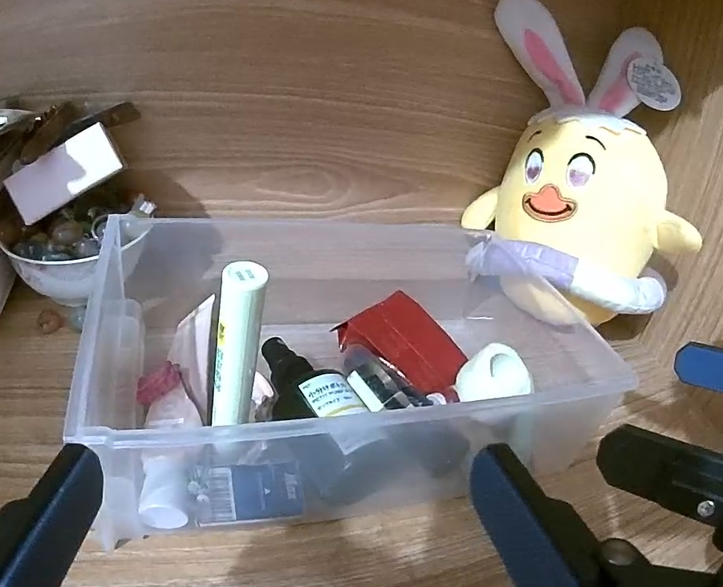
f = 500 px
If you measured straight from the red packet at (404, 334) to the surface at (75, 528) with a ruler, what would you get?
A) 0.115 meters
B) 0.236 meters
B)
If you measured straight from the bowl at (51, 270) to the dark bottle at (316, 386) with a ruler, what would you get?
A) 0.313 meters
B) 0.569 meters
C) 0.172 meters
D) 1.034 meters
C)
If you measured straight from the pale green tube at (237, 342) to the white tape roll at (497, 370) with a ruler, what would you get?
A) 0.147 meters
B) 0.083 meters
A)
If you measured straight from the surface at (696, 180) to the surface at (225, 68) with a ruler, what would you get?
A) 0.265 meters
B) 0.391 meters
B)
If you measured straight from the surface at (655, 200) to the surface at (380, 562) with a ruler, what would you get?
A) 0.313 meters
B) 0.149 meters
A)
If you measured straight from the surface at (586, 411) to the surface at (46, 527) with a ruler, what would you get?
A) 0.345 meters
B) 0.521 meters
C) 0.788 meters
D) 0.228 meters
D)
Which object has the greater depth, the red packet at (404, 334) or the pale green tube at (237, 342)?
A) the pale green tube
B) the red packet
B)
